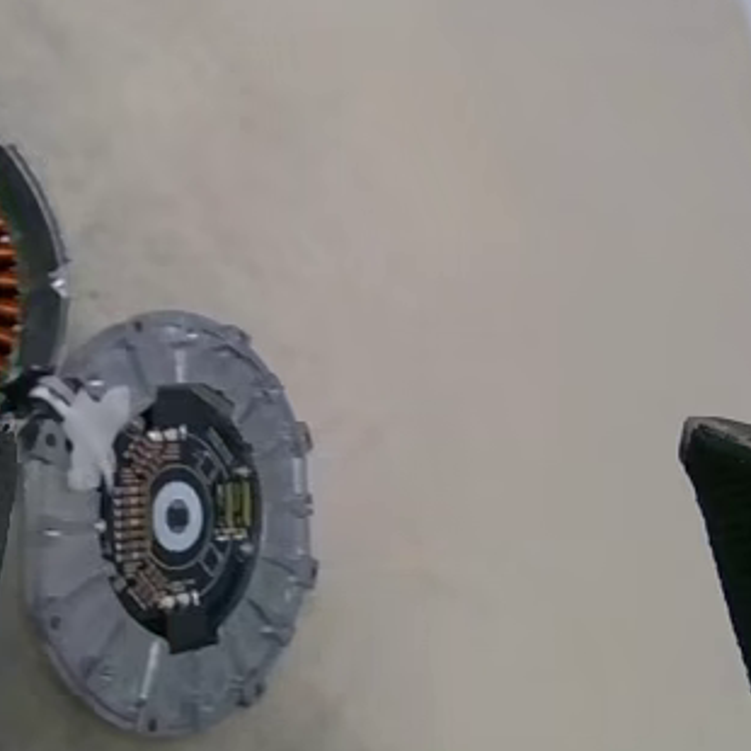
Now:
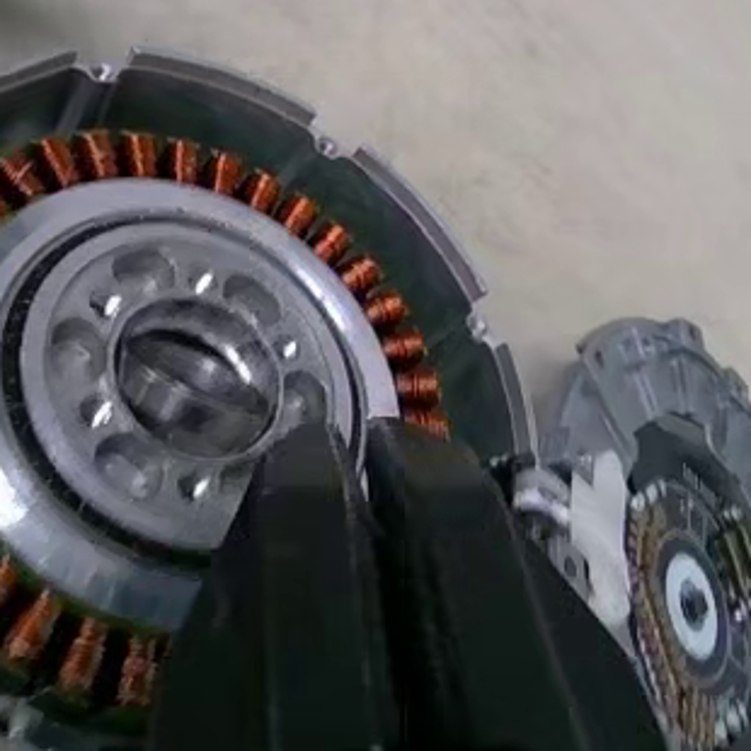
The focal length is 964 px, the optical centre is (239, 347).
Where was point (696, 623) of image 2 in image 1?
[176, 528]
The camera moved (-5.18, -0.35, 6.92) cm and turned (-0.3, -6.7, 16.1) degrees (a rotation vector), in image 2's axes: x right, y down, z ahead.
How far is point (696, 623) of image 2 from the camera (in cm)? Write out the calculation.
In image 1: (176, 528)
Lens distortion: small
Corrected for the turn = (176, 528) rotated by (0.3, 6.7, -16.1) degrees = (339, 518)
Shift in x = 339 − 696 = -357 px
Pixels from centre = 339 − 239 = 100 px
Depth = (focal length × move right − pixels from centre × move ahead) ÷ shift = (964 × (-5.18) − 100 × 6.92) ÷ (-357) = (-4993.52 − 692) ÷ (-357) = -5685.52 ÷ (-357) = 15.9 cm
